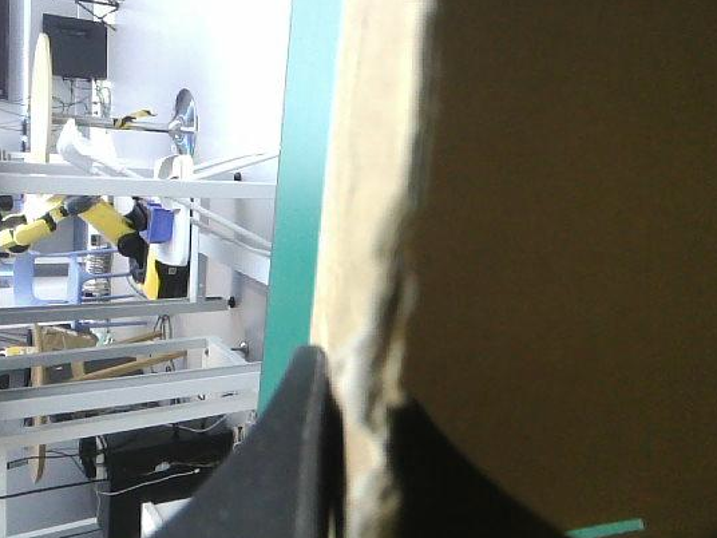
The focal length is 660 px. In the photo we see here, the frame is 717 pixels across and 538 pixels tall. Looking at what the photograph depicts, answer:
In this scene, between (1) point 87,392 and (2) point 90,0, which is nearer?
(1) point 87,392

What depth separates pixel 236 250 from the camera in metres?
2.557

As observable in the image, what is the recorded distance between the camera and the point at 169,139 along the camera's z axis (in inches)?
129.77

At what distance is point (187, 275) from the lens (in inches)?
114.21

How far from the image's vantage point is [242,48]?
8.658 feet

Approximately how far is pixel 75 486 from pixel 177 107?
1.783 m

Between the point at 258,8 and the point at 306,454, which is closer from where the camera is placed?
the point at 306,454

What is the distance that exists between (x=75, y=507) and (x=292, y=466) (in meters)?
3.079

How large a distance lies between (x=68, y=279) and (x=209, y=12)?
5.288 feet

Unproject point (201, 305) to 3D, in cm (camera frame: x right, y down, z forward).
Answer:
(-66.8, 15.6, 281.1)

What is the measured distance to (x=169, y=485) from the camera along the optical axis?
2.719 m

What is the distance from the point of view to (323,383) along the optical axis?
102 millimetres

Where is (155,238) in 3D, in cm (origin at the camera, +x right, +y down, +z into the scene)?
(-85.5, -12.7, 276.6)

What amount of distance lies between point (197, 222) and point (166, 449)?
918 millimetres

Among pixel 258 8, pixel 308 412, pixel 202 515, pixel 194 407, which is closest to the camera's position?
pixel 202 515

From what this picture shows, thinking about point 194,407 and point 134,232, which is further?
point 134,232

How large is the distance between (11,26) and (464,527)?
4686mm

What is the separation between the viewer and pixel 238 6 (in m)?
2.663

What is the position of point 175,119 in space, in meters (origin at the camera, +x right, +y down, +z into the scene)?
(-0.919, -0.751, 3.258)

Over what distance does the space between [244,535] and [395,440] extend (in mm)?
25

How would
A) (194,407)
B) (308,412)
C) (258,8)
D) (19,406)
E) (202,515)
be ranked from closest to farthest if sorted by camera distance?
(202,515) < (308,412) < (19,406) < (194,407) < (258,8)

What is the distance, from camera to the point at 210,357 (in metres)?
2.809

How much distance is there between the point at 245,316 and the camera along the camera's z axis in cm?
268.4
